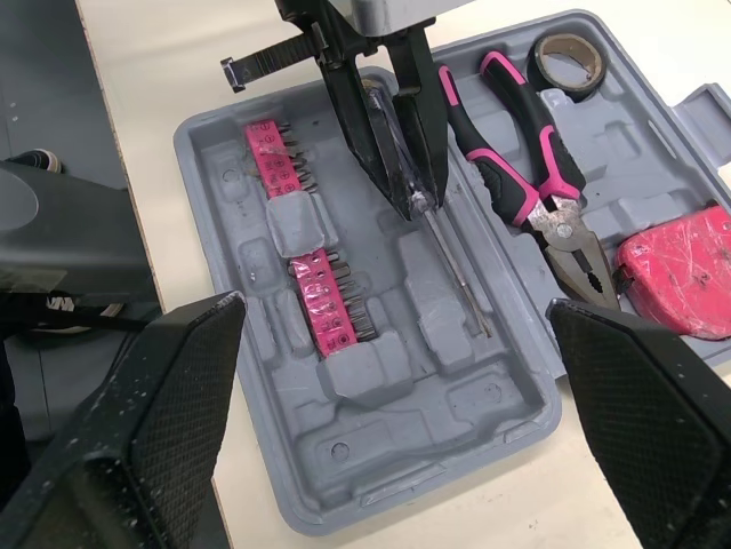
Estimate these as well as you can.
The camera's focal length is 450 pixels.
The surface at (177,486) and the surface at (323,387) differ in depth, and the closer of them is the surface at (177,486).
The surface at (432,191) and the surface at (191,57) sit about 7 inches from each other.
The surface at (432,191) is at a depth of 8 inches.
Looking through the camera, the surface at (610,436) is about 3 inches away.
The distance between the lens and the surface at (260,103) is 9 inches.
